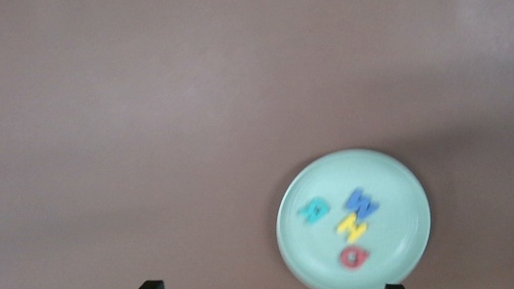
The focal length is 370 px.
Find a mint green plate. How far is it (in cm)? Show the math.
Pixel: (355, 214)
Opposite edges: (277, 224), (430, 224)
Size in the image = 430 − 277 = 153 px
Real size ≈ 20.1 cm
Depth = focal length × real size / size in the image = 370 × 20.1 / 153 = 48.6 cm
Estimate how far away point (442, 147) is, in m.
0.494
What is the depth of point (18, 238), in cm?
51.7
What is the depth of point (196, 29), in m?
0.464
